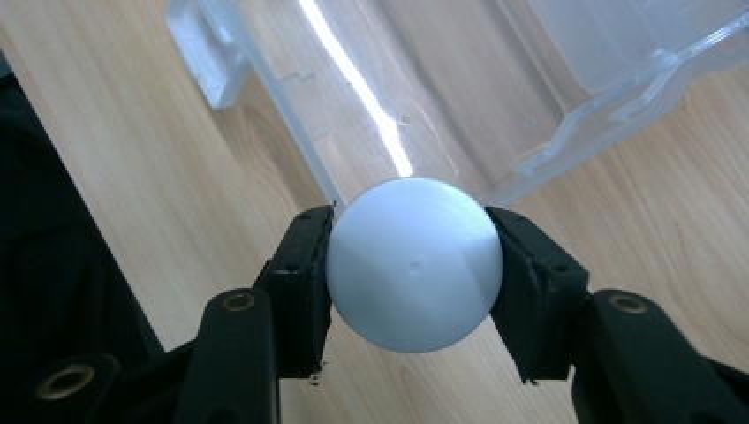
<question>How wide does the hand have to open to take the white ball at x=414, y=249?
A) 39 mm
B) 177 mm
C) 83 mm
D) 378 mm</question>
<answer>A</answer>
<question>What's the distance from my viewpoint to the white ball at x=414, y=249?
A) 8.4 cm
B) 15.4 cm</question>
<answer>A</answer>
